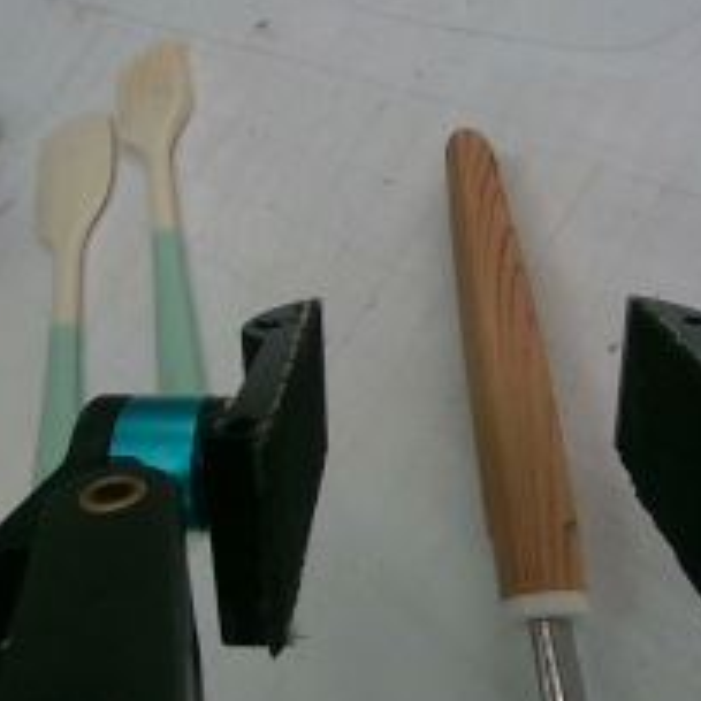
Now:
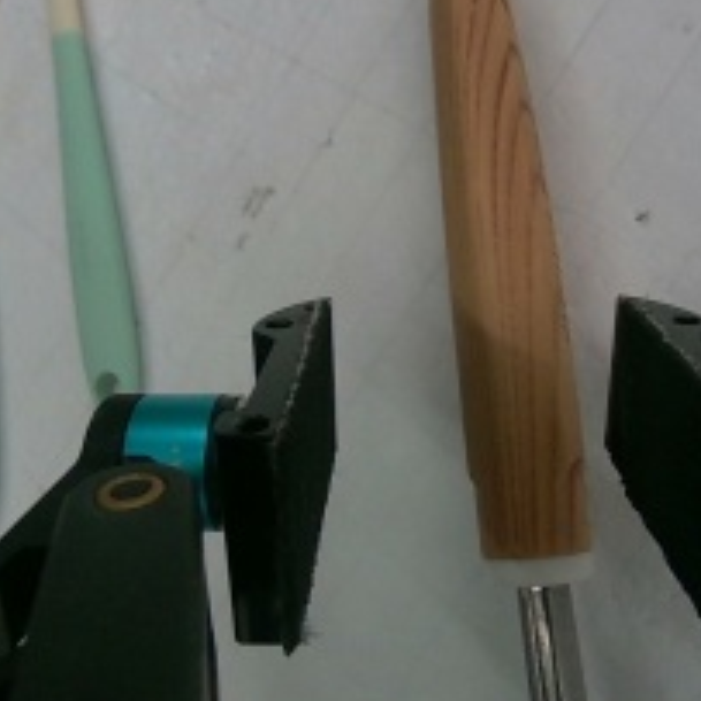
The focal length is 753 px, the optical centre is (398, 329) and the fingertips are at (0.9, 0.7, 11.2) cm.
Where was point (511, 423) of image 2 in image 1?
[519, 488]
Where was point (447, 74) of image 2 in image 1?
[462, 248]
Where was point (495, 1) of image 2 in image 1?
[496, 198]
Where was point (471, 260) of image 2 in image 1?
[484, 374]
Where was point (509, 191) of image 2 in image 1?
[510, 326]
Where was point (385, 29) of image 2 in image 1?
[414, 221]
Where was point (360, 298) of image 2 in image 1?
[396, 420]
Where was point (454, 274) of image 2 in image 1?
[472, 388]
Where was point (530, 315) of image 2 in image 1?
[529, 413]
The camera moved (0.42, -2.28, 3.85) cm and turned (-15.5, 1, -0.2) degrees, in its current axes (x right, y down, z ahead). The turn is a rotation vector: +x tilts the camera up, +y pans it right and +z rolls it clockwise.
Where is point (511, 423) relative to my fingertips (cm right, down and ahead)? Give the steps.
In image 1: (519, 488)
Lens distortion: small
Corrected for the turn = (519, 488) rotated by (15.5, -1, 0.2) degrees = (503, 282)
Shift in y = 282 - 423 = -141 px
Pixels from centre = 282 - 329 = -47 px
Depth = (focal length * move down - pixels from centre * move ahead) / shift = (753 * (-2.28) - (-47) * 3.85) / (-141) = (-1716.84 - (-180.95)) / (-141) = -1535.89 / (-141) = 10.9 cm
Right of the camera = (x - centre x) * depth / focal length = (511 - 398) * 10.9 / 753 = 1.6 cm
Down from the camera = (y - centre y) * depth / focal length = (423 - 329) * 10.9 / 753 = 1.4 cm
Offset = (right, down, depth) - fingertips = (1.6, 1.4, 10.9) - (0.9, 0.7, 11.2) = (0.7, 0.7, -0.3) cm
Between the fingers? yes
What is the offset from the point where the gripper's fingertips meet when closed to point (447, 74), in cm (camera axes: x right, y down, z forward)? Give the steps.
In image 1: (462, 248)
Lens distortion: small
Corrected for the turn = (462, 248) rotated by (15.5, -1, 0.2) degrees = (453, 31)
Shift in y = 31 - 74 = -43 px
Pixels from centre = 31 - 329 = -298 px
Depth = (focal length * move down - pixels from centre * move ahead) / shift = (753 * (-2.28) - (-298) * 3.85) / (-43) = (-1716.84 - (-1147.3)) / (-43) = -569.54 / (-43) = 13.2 cm
Right of the camera = (x - centre x) * depth / focal length = (447 - 398) * 13.2 / 753 = 0.9 cm
Down from the camera = (y - centre y) * depth / focal length = (74 - 329) * 13.2 / 753 = -4.5 cm
Offset = (right, down, depth) - fingertips = (0.9, -4.5, 13.2) - (0.9, 0.7, 11.2) = (0.0, -5.2, 2.0) cm
Between the fingers? no
